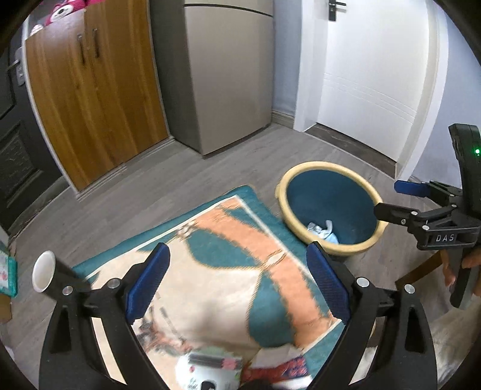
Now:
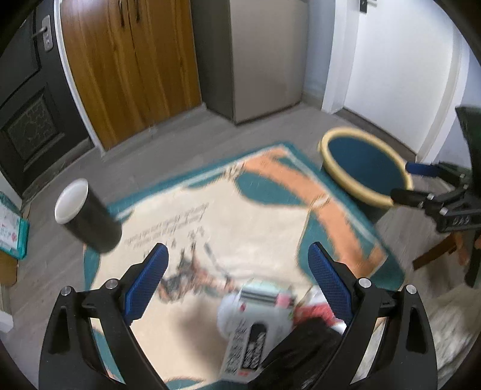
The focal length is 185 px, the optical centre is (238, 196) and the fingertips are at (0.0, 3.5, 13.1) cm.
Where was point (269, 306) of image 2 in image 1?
[216, 368]
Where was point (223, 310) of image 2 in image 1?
[179, 368]
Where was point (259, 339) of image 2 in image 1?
out of view
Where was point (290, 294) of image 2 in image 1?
[236, 358]
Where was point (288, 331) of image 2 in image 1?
[235, 387]
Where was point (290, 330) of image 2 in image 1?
[238, 385]
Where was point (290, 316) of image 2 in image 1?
[237, 376]
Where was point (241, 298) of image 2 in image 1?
[190, 361]
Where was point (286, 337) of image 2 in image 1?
out of view
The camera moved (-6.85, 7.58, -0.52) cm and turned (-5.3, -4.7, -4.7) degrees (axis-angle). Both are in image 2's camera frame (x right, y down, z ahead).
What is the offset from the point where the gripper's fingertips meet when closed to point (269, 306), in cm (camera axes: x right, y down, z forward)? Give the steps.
Match in image 1: (216, 368)
Lens distortion: too large to triangulate
Depth by eye ≈ 18.6 cm
Right of the camera ≈ 3.6 cm
Down from the camera ≈ 12.8 cm
From the fingertips = (right, down, depth) - fingertips = (3.6, 12.8, 18.6) - (0.0, 3.5, 13.1) = (3.6, 9.3, 5.5) cm
Between the fingers? no
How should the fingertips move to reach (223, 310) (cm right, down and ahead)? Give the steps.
Match in image 1: (179, 368)
Lens distortion: too large to triangulate
Depth by eye ≈ 19.8 cm
Right of the camera ≈ -1.8 cm
Down from the camera ≈ 14.2 cm
From the fingertips = (right, down, depth) - fingertips = (-1.8, 14.2, 19.8) - (0.0, 3.5, 13.1) = (-1.8, 10.7, 6.7) cm
Between the fingers? no
